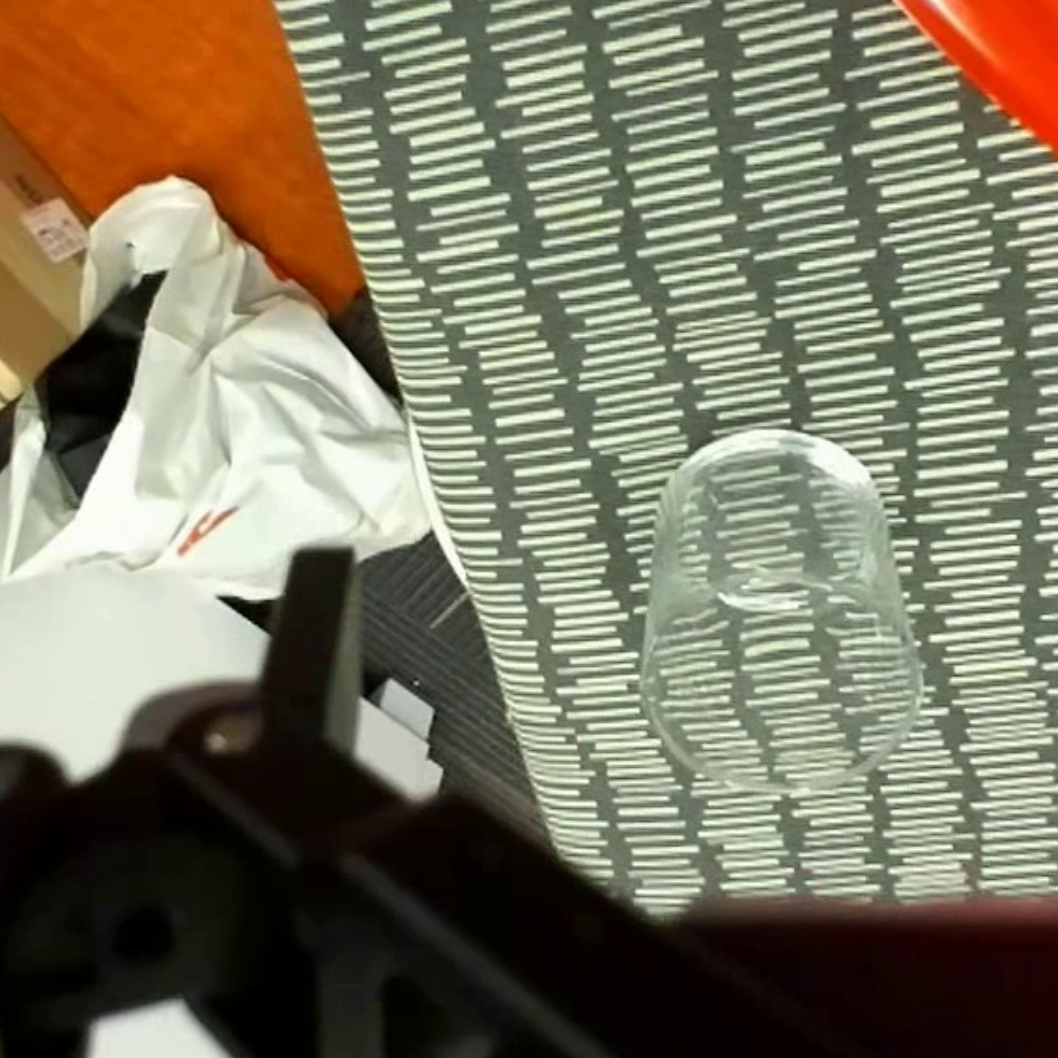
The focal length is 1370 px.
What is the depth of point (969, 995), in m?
0.088
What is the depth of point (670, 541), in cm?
48.2
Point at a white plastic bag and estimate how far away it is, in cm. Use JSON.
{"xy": [258, 451], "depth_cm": 96.9}
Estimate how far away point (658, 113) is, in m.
0.408
